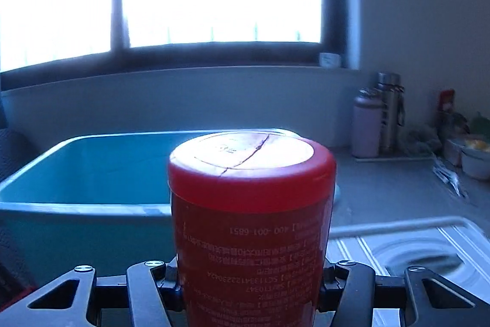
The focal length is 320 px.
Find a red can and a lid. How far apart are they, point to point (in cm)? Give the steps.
Red can: at (252, 196), depth ≈ 7.4 cm
Lid: at (232, 170), depth ≈ 7.6 cm
Difference across the image ≈ 0.7 cm
Depth difference = 7.6 - 7.4 = 0.2 cm
Straight-line distance = √(difference across the image² + depth difference²) = √(0.7² + 0.2²) = 0.7 cm
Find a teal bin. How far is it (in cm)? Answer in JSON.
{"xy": [64, 221], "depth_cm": 21.8}
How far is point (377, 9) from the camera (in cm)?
80.9
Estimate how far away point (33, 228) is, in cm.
22.8
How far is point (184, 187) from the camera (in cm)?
7.9
